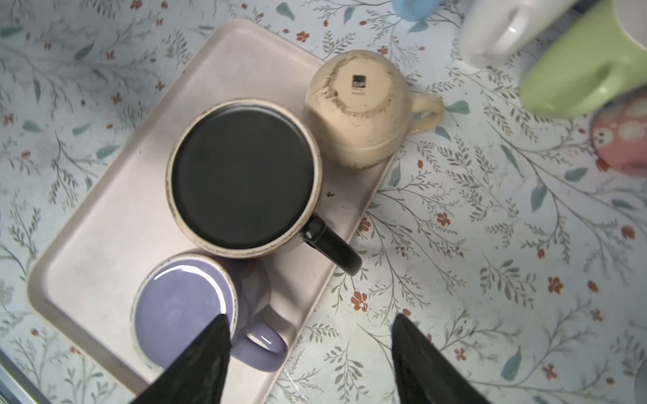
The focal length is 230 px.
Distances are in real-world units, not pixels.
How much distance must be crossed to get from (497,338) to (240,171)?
0.940 feet

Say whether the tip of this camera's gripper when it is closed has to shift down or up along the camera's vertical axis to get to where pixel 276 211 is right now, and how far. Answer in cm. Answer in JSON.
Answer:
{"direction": "up", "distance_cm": 4.3}

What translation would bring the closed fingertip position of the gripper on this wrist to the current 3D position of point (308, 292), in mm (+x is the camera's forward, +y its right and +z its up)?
(138, -6, -40)

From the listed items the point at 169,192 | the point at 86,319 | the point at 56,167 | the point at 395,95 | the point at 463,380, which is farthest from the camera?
the point at 56,167

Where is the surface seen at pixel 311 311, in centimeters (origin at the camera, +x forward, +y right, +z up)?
(22.3, -0.2, -10.4)

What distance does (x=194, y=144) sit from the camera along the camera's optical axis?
0.15m

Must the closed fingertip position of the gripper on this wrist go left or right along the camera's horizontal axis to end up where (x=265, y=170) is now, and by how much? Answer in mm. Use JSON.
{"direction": "left", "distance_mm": 32}

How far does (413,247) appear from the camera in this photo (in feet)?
0.81

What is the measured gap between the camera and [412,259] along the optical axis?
24.3 centimetres

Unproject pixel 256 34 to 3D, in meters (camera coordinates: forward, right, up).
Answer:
(0.297, -0.075, 0.200)

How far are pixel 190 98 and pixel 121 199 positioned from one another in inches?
5.31

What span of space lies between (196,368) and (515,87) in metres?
0.40

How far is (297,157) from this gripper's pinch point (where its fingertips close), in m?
0.09

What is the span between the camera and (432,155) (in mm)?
266

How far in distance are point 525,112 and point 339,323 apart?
32.0 centimetres

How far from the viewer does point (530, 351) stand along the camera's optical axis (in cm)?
22.5

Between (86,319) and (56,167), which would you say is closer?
(86,319)

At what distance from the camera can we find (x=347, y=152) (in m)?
0.18

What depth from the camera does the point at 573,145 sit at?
0.27m

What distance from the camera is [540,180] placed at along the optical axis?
0.26 meters

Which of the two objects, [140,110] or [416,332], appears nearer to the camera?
[416,332]

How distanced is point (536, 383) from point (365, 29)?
1.355 feet

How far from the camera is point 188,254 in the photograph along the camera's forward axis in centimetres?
15.9

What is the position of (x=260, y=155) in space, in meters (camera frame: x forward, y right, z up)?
(0.148, -0.034, 0.026)

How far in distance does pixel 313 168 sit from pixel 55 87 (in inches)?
14.77

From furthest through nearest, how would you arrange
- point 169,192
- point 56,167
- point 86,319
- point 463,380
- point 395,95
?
point 56,167 → point 86,319 → point 395,95 → point 169,192 → point 463,380
